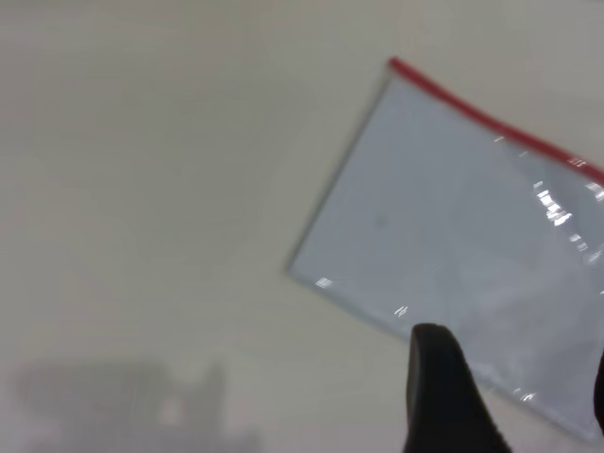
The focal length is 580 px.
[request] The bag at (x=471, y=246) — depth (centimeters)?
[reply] Approx. 52.3 cm
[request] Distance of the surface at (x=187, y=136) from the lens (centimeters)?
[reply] Approx. 48.7 cm
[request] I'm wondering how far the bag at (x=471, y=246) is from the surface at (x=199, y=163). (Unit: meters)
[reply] Approx. 0.251 m
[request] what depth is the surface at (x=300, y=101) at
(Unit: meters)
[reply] Approx. 0.514 m
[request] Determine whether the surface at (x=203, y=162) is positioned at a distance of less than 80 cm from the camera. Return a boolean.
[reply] True
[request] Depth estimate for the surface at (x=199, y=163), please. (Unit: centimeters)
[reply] Approx. 48.4 cm
